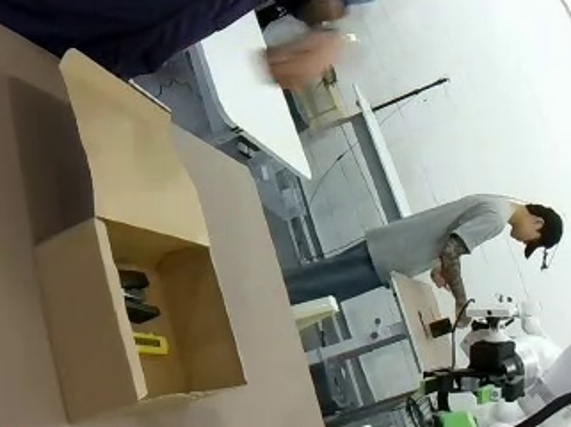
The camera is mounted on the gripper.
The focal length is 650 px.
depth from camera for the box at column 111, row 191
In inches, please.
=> 25.2
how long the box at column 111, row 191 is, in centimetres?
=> 40.7
